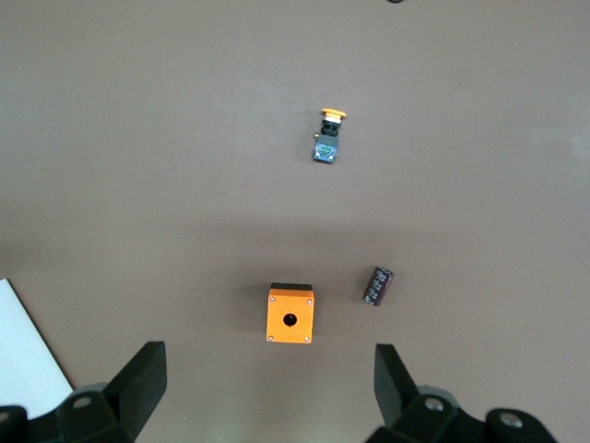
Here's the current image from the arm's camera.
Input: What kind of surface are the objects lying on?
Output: They are on a plain, smooth, greyish-brown surface.
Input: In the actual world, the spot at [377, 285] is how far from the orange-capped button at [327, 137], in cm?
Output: About 25.5 cm
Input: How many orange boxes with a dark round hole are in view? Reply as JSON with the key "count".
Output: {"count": 1}
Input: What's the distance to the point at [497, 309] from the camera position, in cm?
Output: About 63.2 cm
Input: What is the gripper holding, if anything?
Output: Nothing
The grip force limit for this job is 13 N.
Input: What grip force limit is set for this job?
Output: The grip force limit is 13 N.
